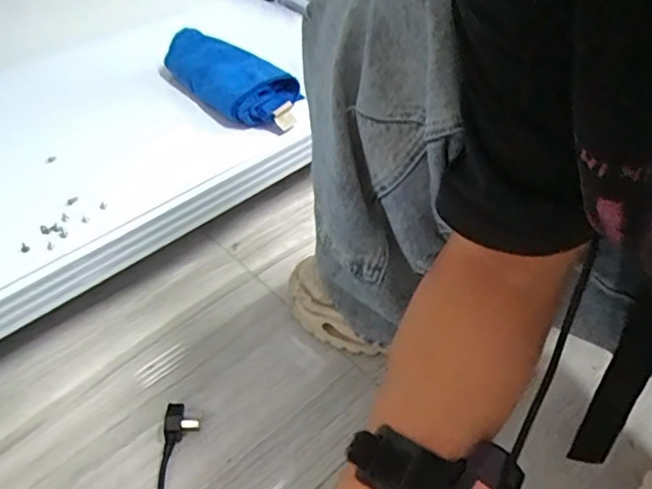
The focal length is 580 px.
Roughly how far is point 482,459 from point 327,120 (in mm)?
241

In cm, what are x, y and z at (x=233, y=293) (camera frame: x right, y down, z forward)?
(-11.7, 6.2, 74.0)

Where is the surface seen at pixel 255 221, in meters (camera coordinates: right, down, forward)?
(-0.099, -0.033, 0.826)

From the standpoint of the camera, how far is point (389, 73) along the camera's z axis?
35.2cm

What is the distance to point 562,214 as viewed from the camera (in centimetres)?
31.2

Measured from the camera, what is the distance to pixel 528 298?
0.359 metres

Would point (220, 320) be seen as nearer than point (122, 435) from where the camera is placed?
No

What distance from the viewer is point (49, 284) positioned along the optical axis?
0.585m

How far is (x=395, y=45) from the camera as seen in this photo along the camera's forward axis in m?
0.338

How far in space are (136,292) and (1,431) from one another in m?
0.208

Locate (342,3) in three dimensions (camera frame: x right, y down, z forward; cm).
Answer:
(1.0, -14.6, 35.3)

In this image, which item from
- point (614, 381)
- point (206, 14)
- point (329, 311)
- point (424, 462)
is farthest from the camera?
point (206, 14)

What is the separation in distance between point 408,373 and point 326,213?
0.175 m

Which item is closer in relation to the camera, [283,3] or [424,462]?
[424,462]

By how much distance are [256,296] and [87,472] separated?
0.270 metres

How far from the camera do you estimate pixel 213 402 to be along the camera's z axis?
24.86 inches

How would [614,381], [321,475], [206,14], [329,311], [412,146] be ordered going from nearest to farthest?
[412,146] → [614,381] → [321,475] → [329,311] → [206,14]

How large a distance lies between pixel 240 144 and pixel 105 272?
8.79 inches

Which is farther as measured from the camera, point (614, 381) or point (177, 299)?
point (177, 299)

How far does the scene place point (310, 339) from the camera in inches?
27.21

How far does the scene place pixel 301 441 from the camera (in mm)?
609

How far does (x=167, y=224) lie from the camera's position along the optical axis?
0.657 meters

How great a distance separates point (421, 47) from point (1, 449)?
1.837 ft
